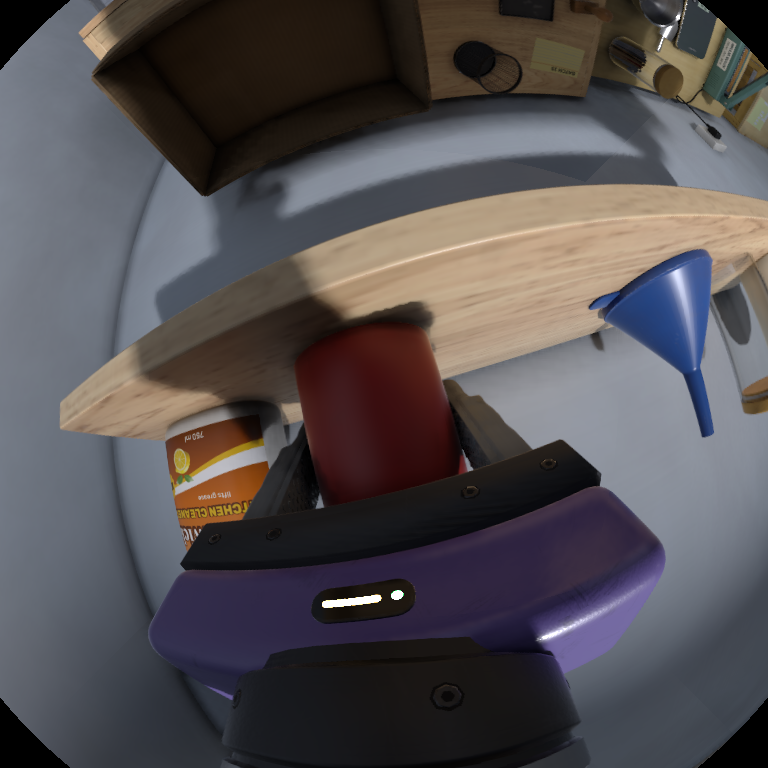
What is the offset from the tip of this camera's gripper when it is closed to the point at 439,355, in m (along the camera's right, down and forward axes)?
(0.039, -0.040, 0.018)

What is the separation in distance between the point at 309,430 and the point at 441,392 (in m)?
0.063

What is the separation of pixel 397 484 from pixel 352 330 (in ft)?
0.215

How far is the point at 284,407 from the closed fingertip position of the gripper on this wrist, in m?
0.091

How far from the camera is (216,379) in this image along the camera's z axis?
0.139 meters

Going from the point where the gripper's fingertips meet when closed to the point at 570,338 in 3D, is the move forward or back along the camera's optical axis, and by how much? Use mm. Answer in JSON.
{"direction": "forward", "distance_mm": 71}

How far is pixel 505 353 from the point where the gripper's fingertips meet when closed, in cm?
13.2

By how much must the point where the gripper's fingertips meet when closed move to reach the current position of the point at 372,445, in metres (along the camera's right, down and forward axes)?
(-0.004, 0.004, -0.071)

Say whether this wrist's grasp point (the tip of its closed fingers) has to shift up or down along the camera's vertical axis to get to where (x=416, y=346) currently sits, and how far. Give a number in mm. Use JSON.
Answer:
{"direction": "up", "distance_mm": 37}

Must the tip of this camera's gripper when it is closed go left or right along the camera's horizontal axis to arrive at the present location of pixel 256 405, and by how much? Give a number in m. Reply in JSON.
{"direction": "left", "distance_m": 0.082}

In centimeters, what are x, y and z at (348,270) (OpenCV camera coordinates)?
(-1.2, -3.8, 9.5)

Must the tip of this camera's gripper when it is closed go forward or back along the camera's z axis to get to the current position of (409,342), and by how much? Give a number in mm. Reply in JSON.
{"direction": "back", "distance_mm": 54}

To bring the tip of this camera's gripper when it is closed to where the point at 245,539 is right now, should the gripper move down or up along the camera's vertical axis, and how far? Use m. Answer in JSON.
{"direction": "down", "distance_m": 0.021}

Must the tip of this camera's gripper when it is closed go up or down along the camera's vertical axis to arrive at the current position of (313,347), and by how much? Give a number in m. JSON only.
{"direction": "up", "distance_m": 0.036}

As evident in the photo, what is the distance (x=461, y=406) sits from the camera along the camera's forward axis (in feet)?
0.446

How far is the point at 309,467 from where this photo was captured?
138mm

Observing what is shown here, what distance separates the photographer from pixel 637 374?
242mm

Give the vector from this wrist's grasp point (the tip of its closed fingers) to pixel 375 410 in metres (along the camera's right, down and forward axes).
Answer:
(-0.002, -0.010, -0.068)

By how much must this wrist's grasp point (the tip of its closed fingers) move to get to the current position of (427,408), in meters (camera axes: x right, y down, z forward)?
(0.019, -0.010, -0.061)

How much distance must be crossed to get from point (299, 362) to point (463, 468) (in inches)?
3.55
